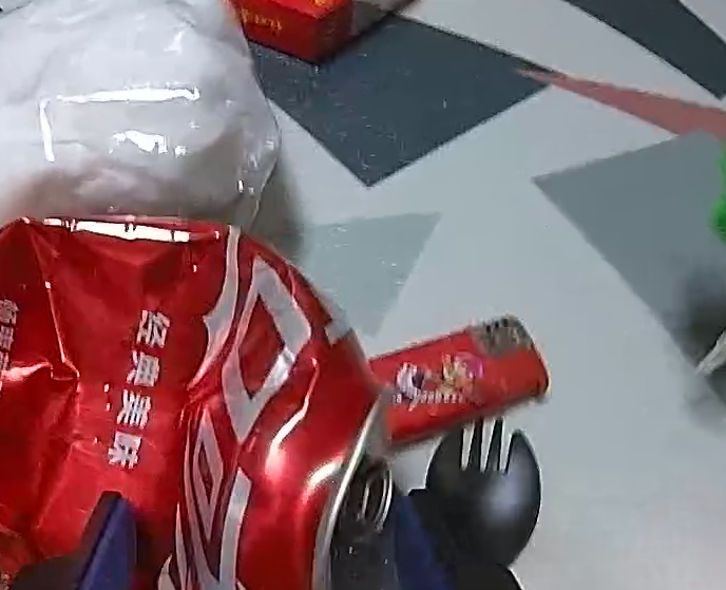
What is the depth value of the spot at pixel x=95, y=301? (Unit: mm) approx. 116 mm
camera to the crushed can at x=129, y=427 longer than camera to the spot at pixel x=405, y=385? no
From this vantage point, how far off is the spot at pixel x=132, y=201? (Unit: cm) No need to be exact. approx. 15 cm
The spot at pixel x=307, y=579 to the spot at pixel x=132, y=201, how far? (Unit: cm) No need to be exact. approx. 10 cm
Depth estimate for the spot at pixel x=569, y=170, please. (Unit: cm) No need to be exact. approx. 23 cm
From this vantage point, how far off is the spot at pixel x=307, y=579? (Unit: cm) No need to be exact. approx. 10 cm
